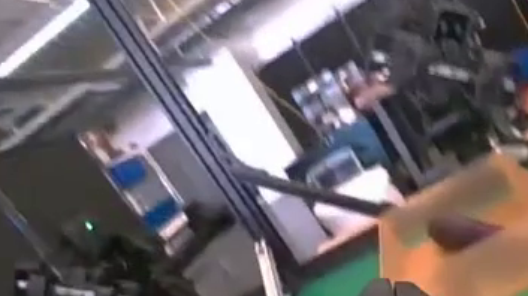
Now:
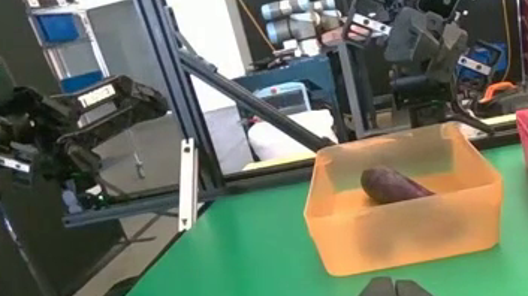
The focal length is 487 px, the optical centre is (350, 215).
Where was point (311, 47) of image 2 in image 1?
[348, 114]
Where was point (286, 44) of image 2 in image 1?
[324, 118]
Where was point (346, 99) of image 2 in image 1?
[395, 150]
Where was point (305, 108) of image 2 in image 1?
[359, 171]
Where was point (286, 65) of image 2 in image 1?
[330, 138]
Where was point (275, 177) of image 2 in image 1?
[347, 251]
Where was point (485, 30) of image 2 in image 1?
[507, 40]
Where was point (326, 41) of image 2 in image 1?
[360, 105]
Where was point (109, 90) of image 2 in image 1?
[184, 218]
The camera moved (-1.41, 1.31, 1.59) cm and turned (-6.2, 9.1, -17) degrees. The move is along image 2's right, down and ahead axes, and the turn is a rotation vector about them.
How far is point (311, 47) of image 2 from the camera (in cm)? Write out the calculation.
Match in image 1: (348, 114)
Lens distortion: small
With the camera's turn undone = (348, 114) rotated by (6.2, -9.1, 17) degrees = (309, 49)
Shift in x = 309 - 311 = -2 px, too small to triangulate
Depth by eye ~ 287.5 cm
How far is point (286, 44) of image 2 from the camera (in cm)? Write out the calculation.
Match in image 1: (324, 118)
Lens distortion: small
With the camera's turn undone = (324, 118) rotated by (6.2, -9.1, 17) degrees = (284, 45)
Shift in x = 284 - 286 = -2 px, too small to triangulate
Depth by eye ~ 295.2 cm
